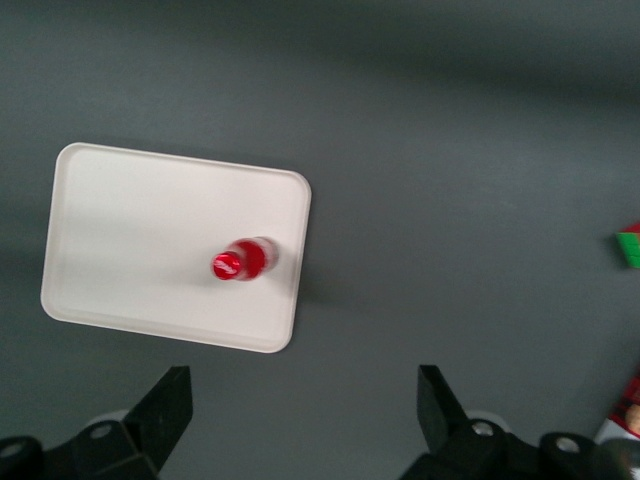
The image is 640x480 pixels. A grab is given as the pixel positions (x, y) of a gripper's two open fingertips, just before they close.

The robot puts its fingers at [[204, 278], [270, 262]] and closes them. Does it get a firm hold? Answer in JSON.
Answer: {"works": true}

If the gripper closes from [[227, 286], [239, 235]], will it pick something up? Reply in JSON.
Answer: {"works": true}

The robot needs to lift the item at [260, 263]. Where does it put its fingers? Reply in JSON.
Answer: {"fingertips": [[238, 237], [239, 287]]}

